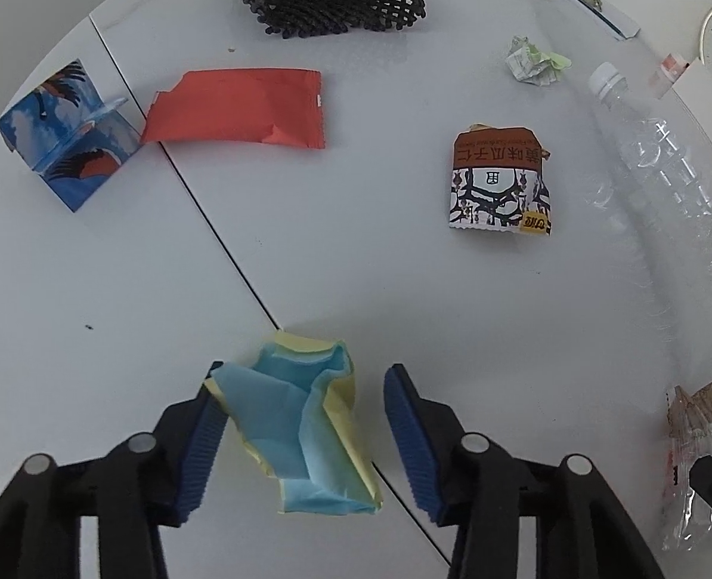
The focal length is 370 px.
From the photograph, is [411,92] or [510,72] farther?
[510,72]

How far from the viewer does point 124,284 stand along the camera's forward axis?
0.124 metres

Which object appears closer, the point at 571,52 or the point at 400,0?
the point at 400,0

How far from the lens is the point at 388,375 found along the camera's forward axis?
0.378ft

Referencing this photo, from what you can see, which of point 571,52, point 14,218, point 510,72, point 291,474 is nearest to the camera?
point 291,474

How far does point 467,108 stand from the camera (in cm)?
19.0

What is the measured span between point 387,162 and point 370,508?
14.3 centimetres

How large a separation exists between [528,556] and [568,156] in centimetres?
22.4

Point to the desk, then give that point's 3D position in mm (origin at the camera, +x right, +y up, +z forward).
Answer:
(104, 375), at (-93, -33, 112)

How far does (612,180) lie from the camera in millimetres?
204

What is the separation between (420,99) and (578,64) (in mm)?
230

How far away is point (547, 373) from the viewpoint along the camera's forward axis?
0.483 feet

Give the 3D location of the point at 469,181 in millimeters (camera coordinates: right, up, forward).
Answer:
(53, 49, 158)

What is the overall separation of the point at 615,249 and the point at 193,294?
228 millimetres

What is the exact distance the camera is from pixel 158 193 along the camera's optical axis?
0.138 meters

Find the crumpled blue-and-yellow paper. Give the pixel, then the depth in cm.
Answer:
(304,428), 9.9 cm

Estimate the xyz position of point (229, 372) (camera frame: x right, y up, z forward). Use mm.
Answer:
(-35, -24, 98)

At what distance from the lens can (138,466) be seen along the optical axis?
0.061 m

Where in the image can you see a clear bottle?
(671, 184)

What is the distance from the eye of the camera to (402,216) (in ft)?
0.513
